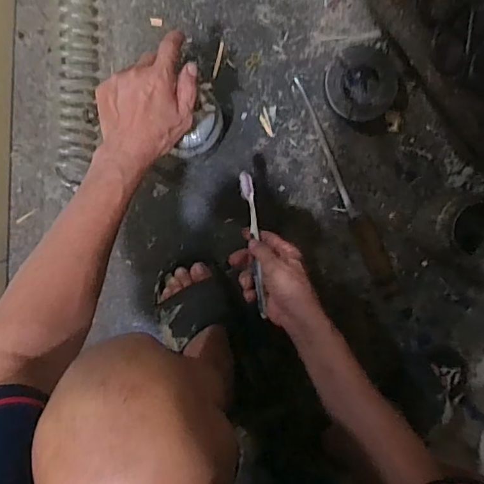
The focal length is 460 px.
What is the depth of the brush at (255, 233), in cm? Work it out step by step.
Opposite edges: (244, 171), (263, 319)
True span parallel to the image plane ≈ 19.0 cm
Apparent span = √((263 - 244)² + (319 - 171)²) = 149 px
Distance = focal length · true span / apparent span = 460 · 19.0 / 149 = 58.7 cm
